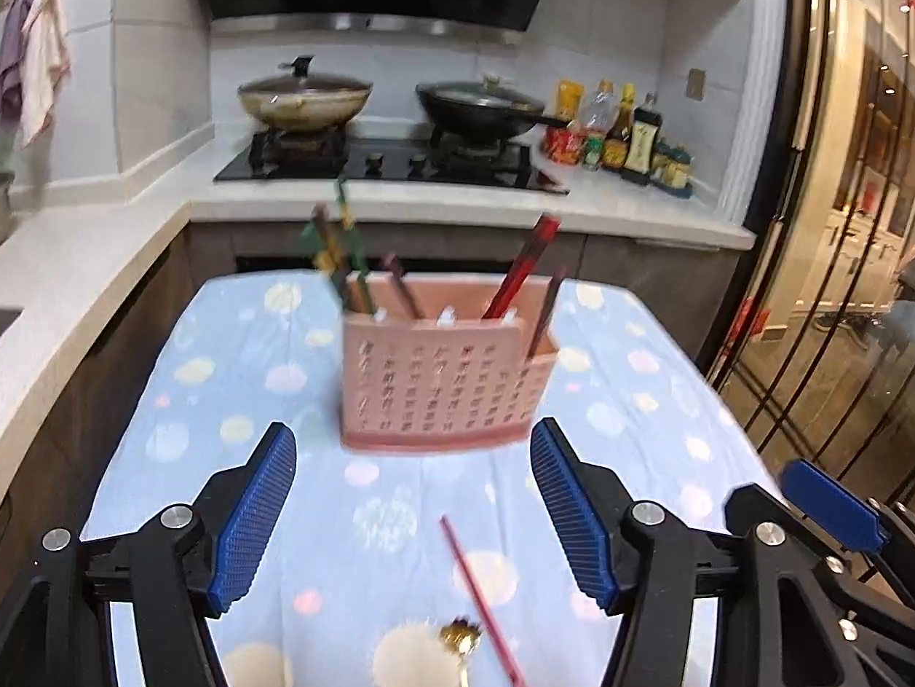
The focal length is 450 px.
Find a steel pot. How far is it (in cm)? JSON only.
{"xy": [483, 112], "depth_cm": 90.9}
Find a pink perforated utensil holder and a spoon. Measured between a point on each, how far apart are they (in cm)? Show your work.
Pink perforated utensil holder: at (423, 385), depth ~ 35.1 cm
Spoon: at (459, 635), depth ~ 24.5 cm
Difference in the image plane ~ 16.3 cm
Depth difference = 35.1 - 24.5 = 10.6 cm
Straight-line distance = sqrt(difference in the image plane**2 + depth difference**2) = sqrt(16.3**2 + 10.6**2) = 19.4 cm
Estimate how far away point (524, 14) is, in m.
1.012
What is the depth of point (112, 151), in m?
0.670
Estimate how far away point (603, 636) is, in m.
0.242
